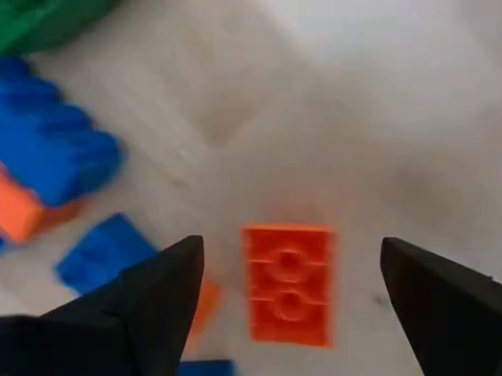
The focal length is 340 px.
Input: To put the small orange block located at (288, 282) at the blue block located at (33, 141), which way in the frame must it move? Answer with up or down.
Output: Up
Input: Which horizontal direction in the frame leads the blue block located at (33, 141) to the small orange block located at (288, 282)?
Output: Right
